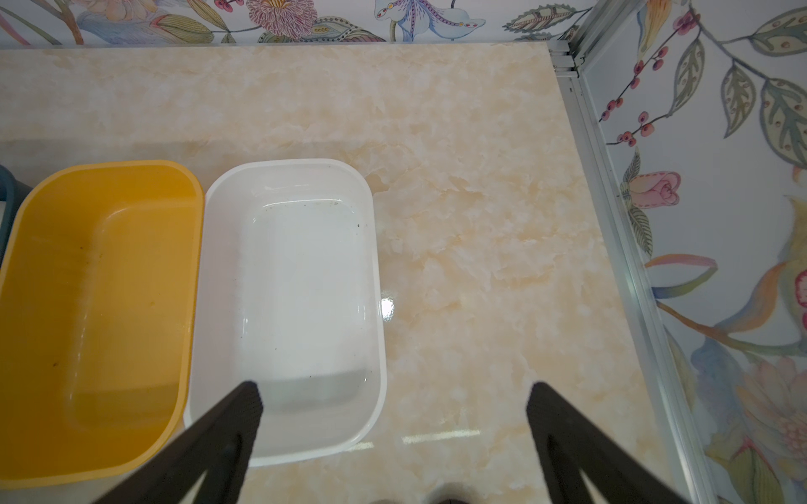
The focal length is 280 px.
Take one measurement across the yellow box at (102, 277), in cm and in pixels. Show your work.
Physical span ≈ 25.0 cm
Opposite edges: (102, 163), (102, 477)
Apparent span = 477 - 163 = 314 px
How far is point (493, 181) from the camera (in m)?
0.370
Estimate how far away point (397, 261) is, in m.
0.334
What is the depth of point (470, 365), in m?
0.308
